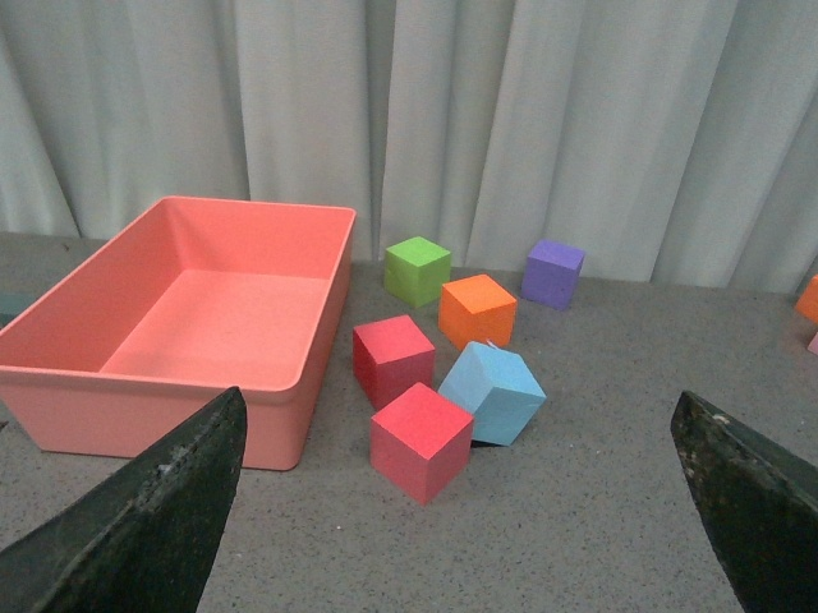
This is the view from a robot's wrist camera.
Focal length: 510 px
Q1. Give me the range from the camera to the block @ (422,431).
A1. about 392 millimeters

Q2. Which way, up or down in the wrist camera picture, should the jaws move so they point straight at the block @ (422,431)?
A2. down

